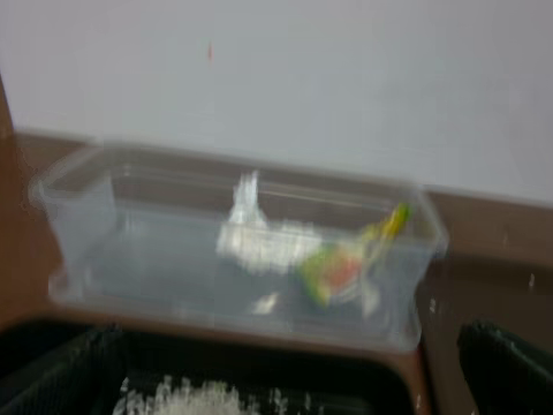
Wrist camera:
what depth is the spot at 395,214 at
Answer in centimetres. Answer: 33.7cm
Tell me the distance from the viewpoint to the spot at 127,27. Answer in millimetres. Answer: 570mm
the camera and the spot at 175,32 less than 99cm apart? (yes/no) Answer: yes
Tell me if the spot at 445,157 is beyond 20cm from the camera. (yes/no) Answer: yes
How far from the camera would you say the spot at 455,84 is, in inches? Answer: 21.1in
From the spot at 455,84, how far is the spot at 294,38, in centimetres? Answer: 24.5cm
